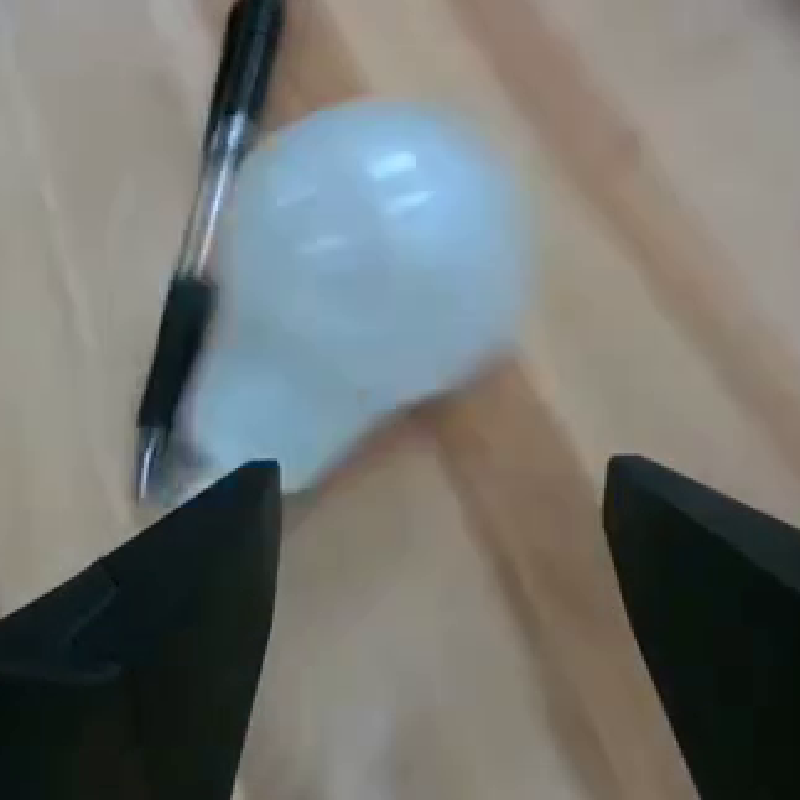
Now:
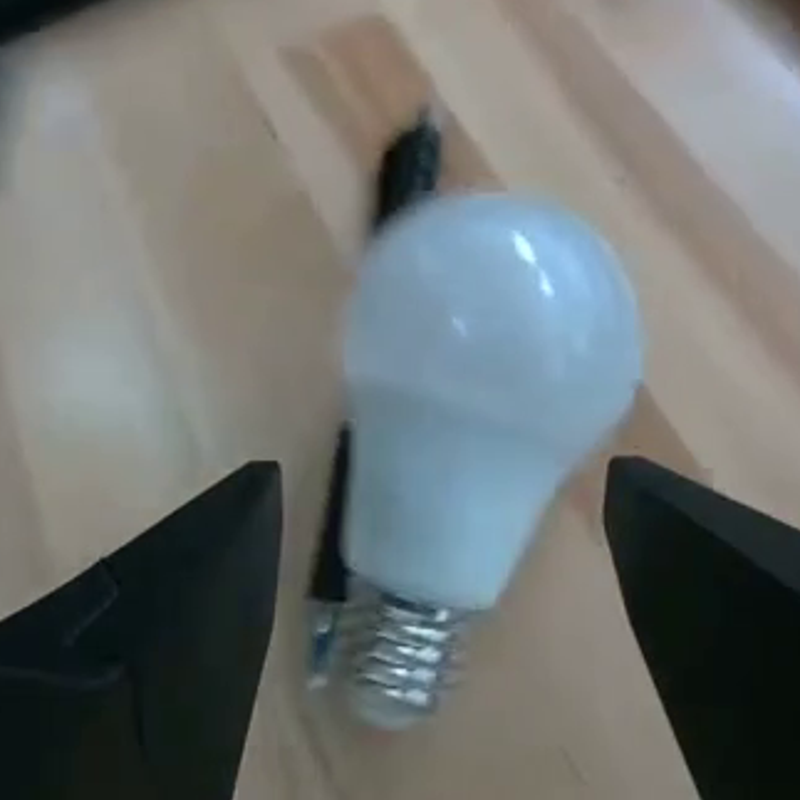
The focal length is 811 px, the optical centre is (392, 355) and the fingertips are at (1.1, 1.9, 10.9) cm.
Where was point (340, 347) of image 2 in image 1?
[196, 222]
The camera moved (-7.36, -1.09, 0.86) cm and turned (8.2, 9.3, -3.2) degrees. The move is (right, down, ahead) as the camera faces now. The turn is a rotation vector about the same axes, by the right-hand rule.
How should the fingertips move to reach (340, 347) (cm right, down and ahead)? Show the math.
Same point in image 1: (196, 222)
Lens distortion: small
Corrected for the turn = (196, 222) rotated by (-8.2, -9.3, 3.2) degrees = (59, 321)
Parallax in x = 59 - 340 = -281 px
Pixels from centre = 59 - 392 = -333 px
Depth = (focal length * move right - pixels from centre * move ahead) / parallax = (811 * (-7.36) - (-333) * 0.86) / (-281) = (-5968.96 - (-286.38)) / (-281) = -5682.58 / (-281) = 20.2 cm
Right of the camera = (x - centre x) * depth / focal length = (340 - 392) * 20.2 / 811 = -1.3 cm
Down from the camera = (y - centre y) * depth / focal length = (347 - 355) * 20.2 / 811 = -0.2 cm
From the fingertips = (right, down, depth) - fingertips = (-1.3, -0.2, 20.2) - (1.1, 1.9, 10.9) = (-2.4, -2.1, 9.3) cm
Would closing now pinch that exact spot? no
